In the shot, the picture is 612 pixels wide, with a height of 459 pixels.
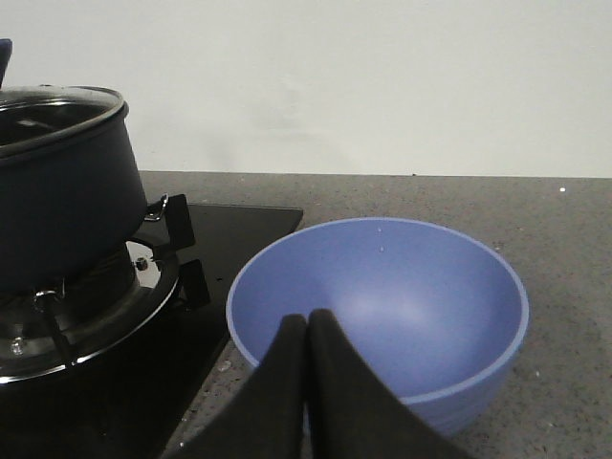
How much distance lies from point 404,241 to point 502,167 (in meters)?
0.26

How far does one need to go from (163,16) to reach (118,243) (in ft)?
1.07

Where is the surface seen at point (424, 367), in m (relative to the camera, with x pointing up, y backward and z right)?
(-0.086, -0.273, 0.066)

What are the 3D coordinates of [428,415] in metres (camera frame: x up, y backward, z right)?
(-0.076, -0.183, 0.046)

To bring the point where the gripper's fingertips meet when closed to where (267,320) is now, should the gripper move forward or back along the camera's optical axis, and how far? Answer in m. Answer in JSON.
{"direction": "forward", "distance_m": 0.150}

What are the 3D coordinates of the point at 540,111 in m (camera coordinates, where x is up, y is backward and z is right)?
(0.107, -0.469, 0.229)

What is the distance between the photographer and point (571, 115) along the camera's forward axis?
463mm

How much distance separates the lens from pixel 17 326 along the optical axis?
31.6 centimetres

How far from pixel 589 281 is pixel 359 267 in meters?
0.17

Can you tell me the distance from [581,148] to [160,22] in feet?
1.54

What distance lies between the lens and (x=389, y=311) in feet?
1.01

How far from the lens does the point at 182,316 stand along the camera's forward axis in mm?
344

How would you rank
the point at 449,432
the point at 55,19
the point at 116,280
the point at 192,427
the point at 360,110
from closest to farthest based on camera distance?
the point at 449,432 < the point at 192,427 < the point at 116,280 < the point at 360,110 < the point at 55,19

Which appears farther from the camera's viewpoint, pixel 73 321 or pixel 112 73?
pixel 112 73

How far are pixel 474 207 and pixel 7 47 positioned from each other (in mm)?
395

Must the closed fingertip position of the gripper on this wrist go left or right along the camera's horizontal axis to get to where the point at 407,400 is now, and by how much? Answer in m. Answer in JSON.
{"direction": "right", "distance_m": 0.036}

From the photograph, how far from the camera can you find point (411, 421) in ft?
0.23

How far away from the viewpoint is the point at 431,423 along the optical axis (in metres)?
0.19

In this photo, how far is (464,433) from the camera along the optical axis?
0.797ft

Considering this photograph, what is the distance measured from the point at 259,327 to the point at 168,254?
171 millimetres

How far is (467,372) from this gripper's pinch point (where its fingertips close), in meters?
0.17

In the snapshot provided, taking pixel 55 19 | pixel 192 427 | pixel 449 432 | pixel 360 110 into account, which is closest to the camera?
pixel 449 432

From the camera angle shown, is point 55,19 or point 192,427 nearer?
point 192,427

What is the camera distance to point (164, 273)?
0.38 meters

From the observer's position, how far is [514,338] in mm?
205

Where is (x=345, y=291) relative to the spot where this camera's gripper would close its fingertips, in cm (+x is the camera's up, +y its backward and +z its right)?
(-1.6, -19.4, 2.3)

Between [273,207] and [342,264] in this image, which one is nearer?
[342,264]
